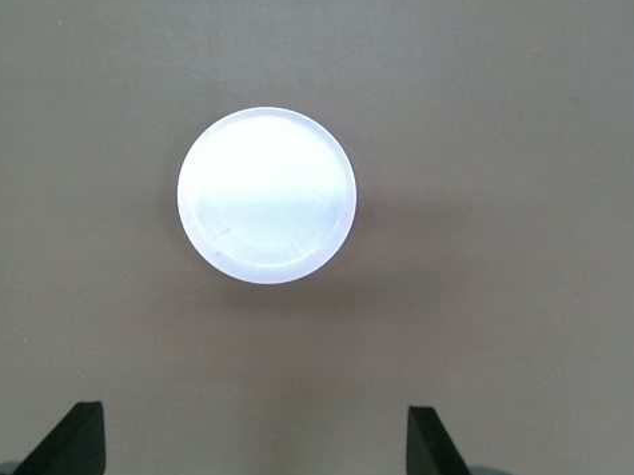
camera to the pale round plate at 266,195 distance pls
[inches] About 21.5in.
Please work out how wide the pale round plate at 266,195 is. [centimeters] Looks like 18.7cm.
